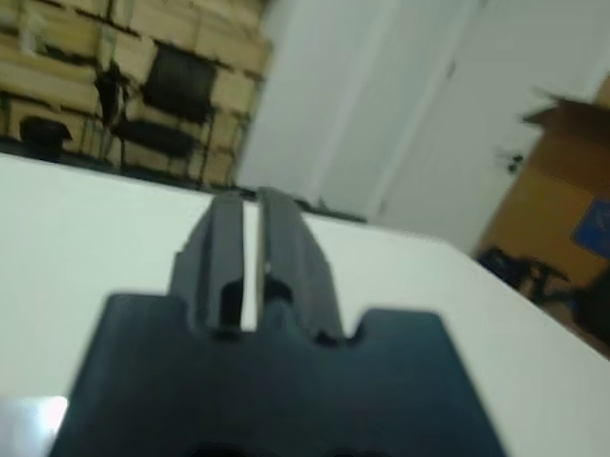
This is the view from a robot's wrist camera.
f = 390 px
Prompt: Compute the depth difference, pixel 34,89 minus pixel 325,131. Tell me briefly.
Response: Roughly -0.78 m.

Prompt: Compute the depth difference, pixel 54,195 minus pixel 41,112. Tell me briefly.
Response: Roughly -1.82 m.

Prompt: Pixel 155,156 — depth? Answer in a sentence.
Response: Pixel 155,156 sits about 2.74 m away.

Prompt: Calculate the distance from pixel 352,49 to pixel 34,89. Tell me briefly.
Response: Close to 2.12 m.

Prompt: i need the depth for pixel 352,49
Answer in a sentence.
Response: The camera is 2.78 m from pixel 352,49.

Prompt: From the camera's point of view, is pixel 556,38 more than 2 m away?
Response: Yes.

